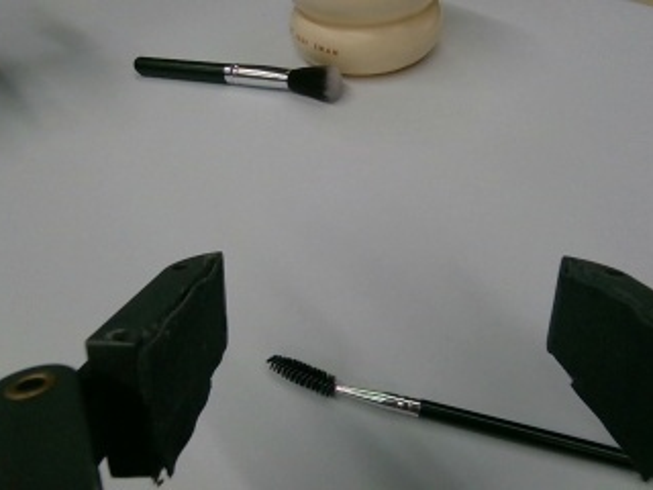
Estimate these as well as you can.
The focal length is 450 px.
the point at column 205, row 137 z-depth ... 26.3 cm.
point-to-point distance the point at column 60, row 215–the point at column 570, row 64 ... 31.3 cm.
the point at column 629, row 45 → the little spoolie brush at pixel column 441, row 411 length ... 28.5 cm.
Euclidean distance the point at column 127, row 272 to the point at column 274, row 295 ... 7.1 cm.
distance from camera to the little spoolie brush at pixel column 441, row 411 ... 14.6 cm.
depth to the point at column 60, row 215 ... 23.3 cm.
distance from the point at column 205, row 137 to the point at column 482, row 217 ... 16.3 cm.
depth order the point at column 570, row 64 vs the point at column 127, row 272 - farther ... The point at column 570, row 64.
